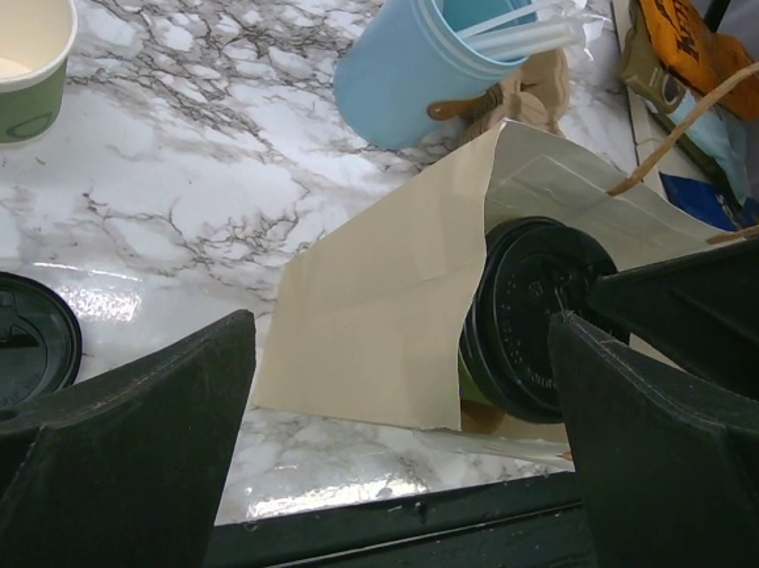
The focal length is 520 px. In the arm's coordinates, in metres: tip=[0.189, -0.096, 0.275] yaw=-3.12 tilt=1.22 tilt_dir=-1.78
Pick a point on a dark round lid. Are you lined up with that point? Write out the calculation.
Dark round lid: at (40, 328)
Where the gripper would land if it went straight down: (220, 372)
Gap right in the picture ≈ -0.110 m
Gap up in the picture ≈ 0.022 m
Picture right, in the arm's axes = (cos(yaw), sin(yaw)) = (cos(-3.12), sin(-3.12)) = (-1.000, -0.022)
Picture up, in the arm's axes = (-sin(yaw), cos(yaw)) = (0.022, -1.000)
Move = gap right * picture right + gap up * picture up = -0.110 * (-1.000, -0.022) + 0.022 * (0.022, -1.000) = (0.110, -0.020) m
Goal = tip + move = (0.189, -0.096) + (0.110, -0.020) = (0.299, -0.116) m
Distance to move = sqrt(0.110^2 + (-0.020)^2) = 0.112 m
Lined up (within 0.02 m)? 0.112 >= 0.02, so no
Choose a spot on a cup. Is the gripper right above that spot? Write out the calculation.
Cup: at (408, 65)
Where the gripper would land if it went straight down: (220, 372)
Gap right in the picture ≈ 0.091 m
Gap up in the picture ≈ 0.222 m
Picture right, in the arm's axes = (cos(yaw), sin(yaw)) = (cos(-3.12), sin(-3.12)) = (-1.000, -0.022)
Picture up, in the arm's axes = (-sin(yaw), cos(yaw)) = (0.022, -1.000)
Move = gap right * picture right + gap up * picture up = 0.091 * (-1.000, -0.022) + 0.222 * (0.022, -1.000) = (-0.086, -0.224) m
Goal = tip + move = (0.189, -0.096) + (-0.086, -0.224) = (0.103, -0.320) m
Distance to move = sqrt((-0.086)^2 + (-0.224)^2) = 0.240 m
Lined up (within 0.02 m)? 0.240 >= 0.02, so no
